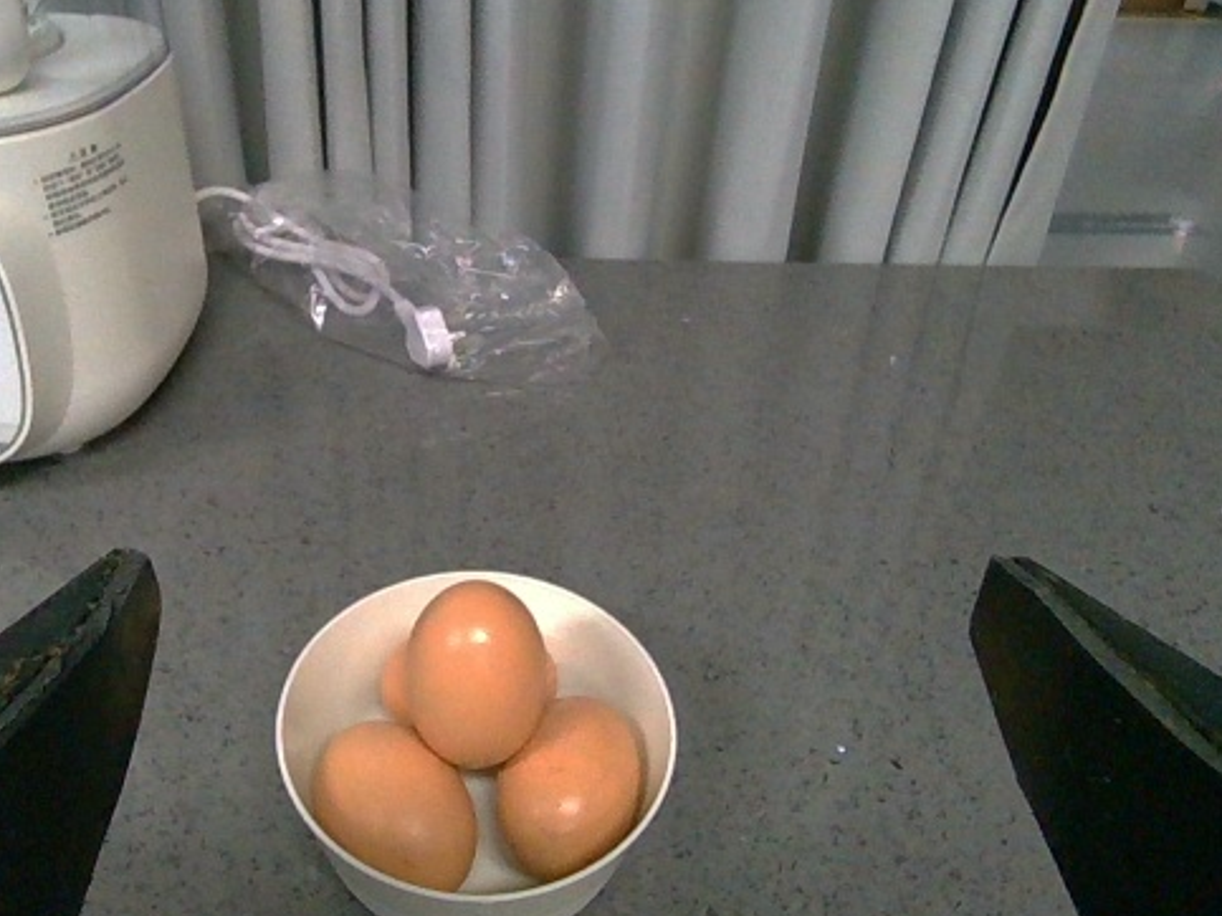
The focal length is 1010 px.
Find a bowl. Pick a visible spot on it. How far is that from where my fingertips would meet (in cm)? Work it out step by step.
Where the fingertips would meet: pixel (546, 583), depth ≈ 10.0 cm
Bowl: pixel (332, 692), depth ≈ 32.1 cm
Forward = object depth - fingertip depth = 32.1 - 10.0 = 22.1 cm
Right of the fingertips ≈ -5.1 cm
Down from the fingertips ≈ 8.5 cm
Straight-line distance = sqrt(forward^2 + right^2 + down^2) = sqrt(22.1^2 + (-5.1)^2 + 8.5^2) = 24.2 cm
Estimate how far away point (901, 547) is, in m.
0.439
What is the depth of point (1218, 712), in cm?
7.4
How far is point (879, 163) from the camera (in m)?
0.674
